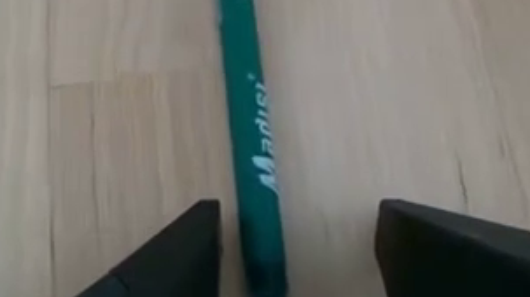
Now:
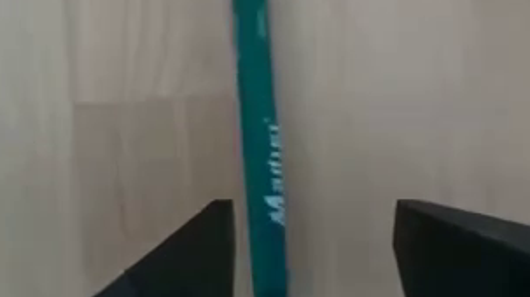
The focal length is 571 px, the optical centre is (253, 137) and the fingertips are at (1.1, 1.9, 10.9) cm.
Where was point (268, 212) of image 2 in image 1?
[257, 174]
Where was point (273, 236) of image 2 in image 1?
[264, 199]
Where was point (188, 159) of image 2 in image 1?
[169, 133]
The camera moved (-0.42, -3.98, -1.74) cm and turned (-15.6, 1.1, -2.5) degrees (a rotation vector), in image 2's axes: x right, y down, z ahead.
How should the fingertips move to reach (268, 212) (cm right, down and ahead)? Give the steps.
Same point in image 1: (257, 174)
Lens distortion: small
With the camera's turn undone = (257, 174) rotated by (15.6, -1.1, 2.5) degrees = (248, 17)
Parallax in y = 17 - 212 = -195 px
Pixels from centre = 17 - 137 = -120 px
Depth = (focal length * move down - pixels from centre * move ahead) / parallax = (571 * (-3.98) - (-120) * (-1.74)) / (-195) = (-2272.58 - 208.8) / (-195) = -2481.38 / (-195) = 12.7 cm
Right of the camera = (x - centre x) * depth / focal length = (268 - 253) * 12.7 / 571 = 0.3 cm
Down from the camera = (y - centre y) * depth / focal length = (212 - 137) * 12.7 / 571 = 1.7 cm
Offset = (right, down, depth) - fingertips = (0.3, 1.7, 12.7) - (1.1, 1.9, 10.9) = (-0.8, -0.2, 1.8) cm
If I closed now, would that point be between the fingertips? no
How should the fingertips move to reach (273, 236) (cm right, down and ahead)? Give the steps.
Same point in image 1: (264, 199)
Lens distortion: small
With the camera's turn undone = (264, 199) rotated by (15.6, -1.1, 2.5) degrees = (254, 43)
Parallax in y = 43 - 236 = -193 px
Pixels from centre = 43 - 137 = -94 px
Depth = (focal length * move down - pixels from centre * move ahead) / parallax = (571 * (-3.98) - (-94) * (-1.74)) / (-193) = (-2272.58 - 163.56) / (-193) = -2436.14 / (-193) = 12.6 cm
Right of the camera = (x - centre x) * depth / focal length = (273 - 253) * 12.6 / 571 = 0.4 cm
Down from the camera = (y - centre y) * depth / focal length = (236 - 137) * 12.6 / 571 = 2.2 cm
Offset = (right, down, depth) - fingertips = (0.4, 2.2, 12.6) - (1.1, 1.9, 10.9) = (-0.7, 0.3, 1.7) cm
If I closed now, would that point be between the fingertips? maybe
